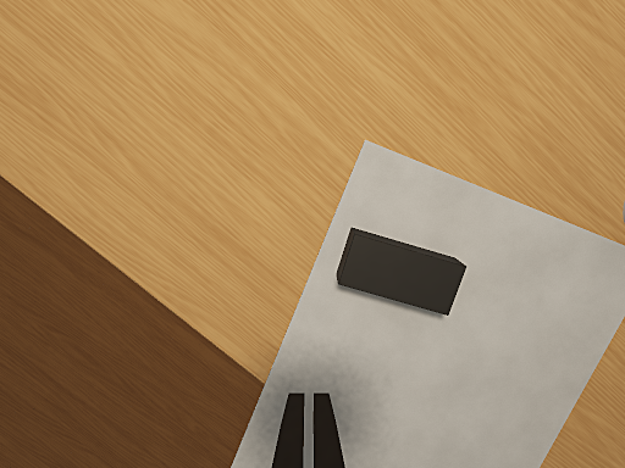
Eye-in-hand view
1. From this vantage point, how far off is the block at 399,271?
roughly 0.328 m
2. From this vantage point, how far off is pixel 493,350?
roughly 0.372 m
3. From this vantage point, how far off is pixel 237,234?
roughly 0.355 m
4. From this vantage point, how far off is pixel 155,327?
roughly 1.337 m
5. From this vantage point, how far off is pixel 615,79?
roughly 0.333 m
6. From this vantage point, how far off is pixel 385,82?
roughly 0.333 m
7. Pixel 414,55 — depth?
roughly 0.329 m
